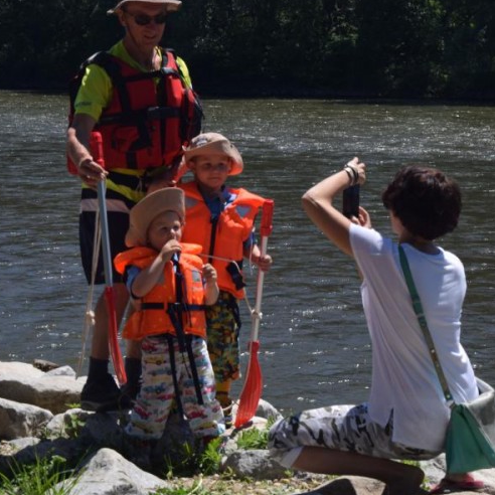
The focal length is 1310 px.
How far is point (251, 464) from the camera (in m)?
5.191
